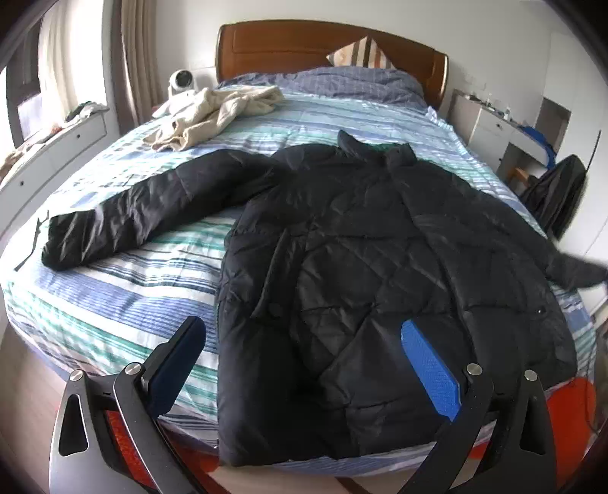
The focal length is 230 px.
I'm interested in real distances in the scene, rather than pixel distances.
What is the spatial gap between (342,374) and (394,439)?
0.219 feet

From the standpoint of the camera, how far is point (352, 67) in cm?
118.9

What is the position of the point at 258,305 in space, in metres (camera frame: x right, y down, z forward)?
(-0.036, 0.045, 0.188)

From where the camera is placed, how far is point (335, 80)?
3.890ft

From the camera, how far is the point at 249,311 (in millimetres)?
183

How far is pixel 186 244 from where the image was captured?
273 millimetres

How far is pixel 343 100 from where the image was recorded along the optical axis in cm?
102.6

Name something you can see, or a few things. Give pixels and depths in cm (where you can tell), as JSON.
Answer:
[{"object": "white nightstand", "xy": [490, 125]}, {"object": "striped bed", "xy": [113, 304], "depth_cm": 20.0}, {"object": "black bag", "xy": [559, 193]}, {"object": "striped pillow", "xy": [361, 53]}, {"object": "wooden headboard", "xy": [304, 41]}, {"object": "black quilted jacket", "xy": [361, 266], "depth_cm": 21.9}]

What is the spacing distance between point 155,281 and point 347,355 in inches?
8.63

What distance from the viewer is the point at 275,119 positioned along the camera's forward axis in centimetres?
67.8

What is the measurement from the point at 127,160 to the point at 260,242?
50.6cm

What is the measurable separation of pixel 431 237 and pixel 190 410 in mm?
331

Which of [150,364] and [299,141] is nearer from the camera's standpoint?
[150,364]

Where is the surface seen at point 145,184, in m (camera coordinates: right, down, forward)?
(-0.272, -0.117, 0.328)

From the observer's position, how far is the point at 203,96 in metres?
0.566

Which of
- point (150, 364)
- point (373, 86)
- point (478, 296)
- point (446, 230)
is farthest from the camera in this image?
point (373, 86)

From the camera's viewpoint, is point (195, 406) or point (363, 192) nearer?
point (195, 406)

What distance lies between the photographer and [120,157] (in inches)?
18.21
